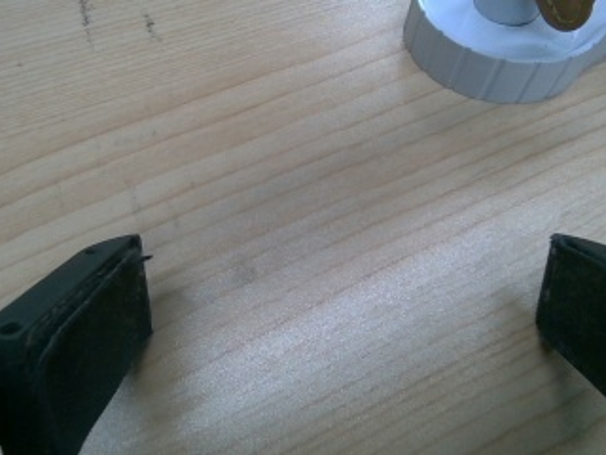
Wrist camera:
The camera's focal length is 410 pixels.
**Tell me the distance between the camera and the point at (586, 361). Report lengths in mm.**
About 77 millimeters

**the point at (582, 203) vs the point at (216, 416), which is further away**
The point at (582, 203)

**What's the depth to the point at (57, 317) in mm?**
About 59 millimeters

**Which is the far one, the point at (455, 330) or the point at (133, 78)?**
The point at (133, 78)

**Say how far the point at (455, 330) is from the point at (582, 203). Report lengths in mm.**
About 53 millimeters

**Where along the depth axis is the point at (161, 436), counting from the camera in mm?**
About 86 millimeters

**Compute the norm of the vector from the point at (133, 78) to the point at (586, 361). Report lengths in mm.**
About 142 millimeters

